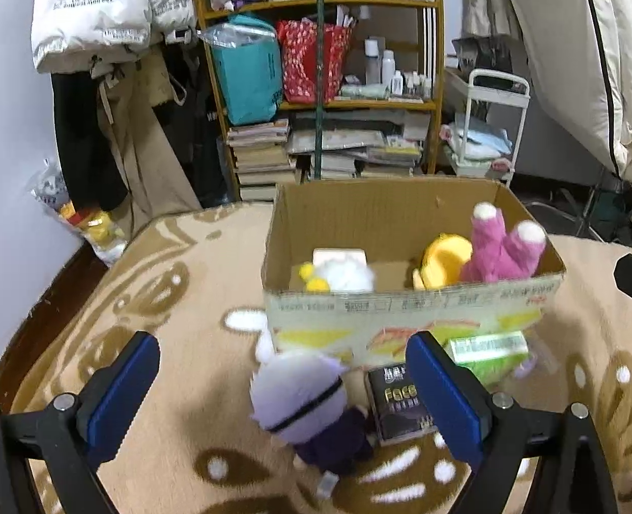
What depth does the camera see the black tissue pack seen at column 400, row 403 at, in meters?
0.224 meters
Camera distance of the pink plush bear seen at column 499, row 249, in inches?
8.0 inches
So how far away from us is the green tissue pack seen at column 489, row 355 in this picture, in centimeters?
21.3 centimeters
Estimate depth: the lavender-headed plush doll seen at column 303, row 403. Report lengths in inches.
7.8 inches
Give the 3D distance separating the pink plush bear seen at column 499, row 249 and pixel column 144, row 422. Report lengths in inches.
13.0 inches
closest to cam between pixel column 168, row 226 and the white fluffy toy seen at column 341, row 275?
the white fluffy toy seen at column 341, row 275
